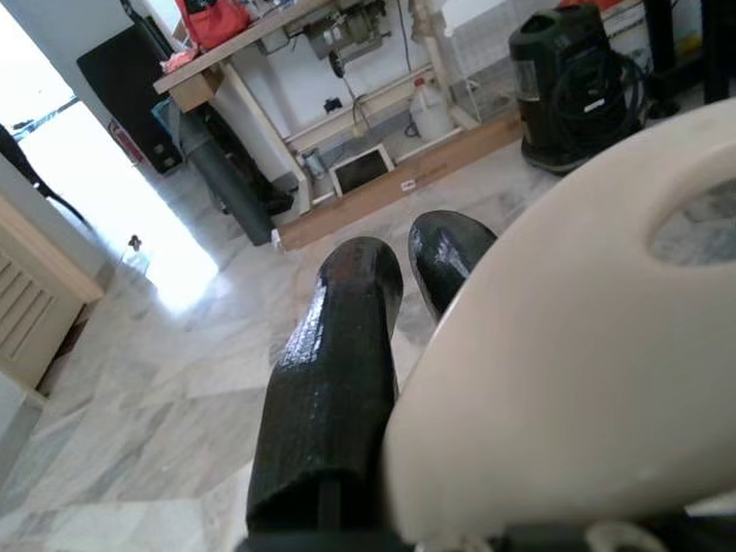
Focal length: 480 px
**does point column 574, row 207 sit closer to the lens than point column 649, row 346 does**
nope

**If I'm looking through this camera, how far away is point column 134, row 510 (cm)?**
116.3 centimeters

**what is distance between point column 223, row 480 and point column 605, row 307
(Unit: cm)**
119.7 centimeters

